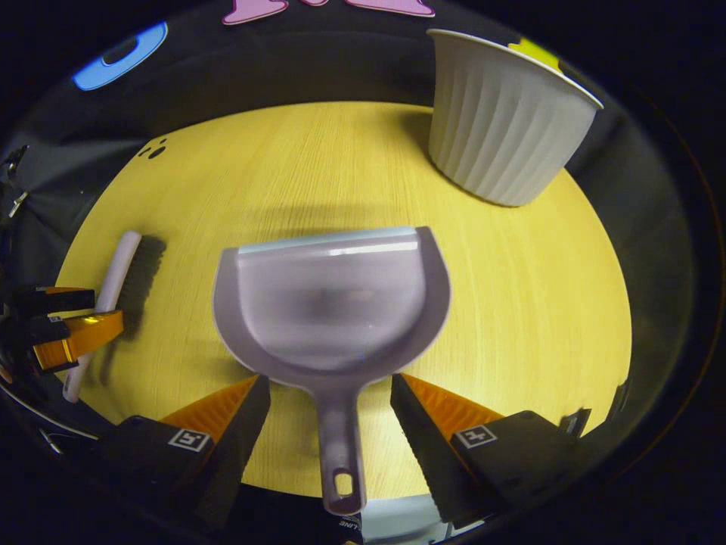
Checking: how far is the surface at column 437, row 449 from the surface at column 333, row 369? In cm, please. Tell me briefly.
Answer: Around 12.2 cm.
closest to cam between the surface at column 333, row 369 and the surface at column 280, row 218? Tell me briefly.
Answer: The surface at column 333, row 369 is nearer the lens.
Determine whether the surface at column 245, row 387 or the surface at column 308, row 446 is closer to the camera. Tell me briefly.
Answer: Going with the surface at column 245, row 387.
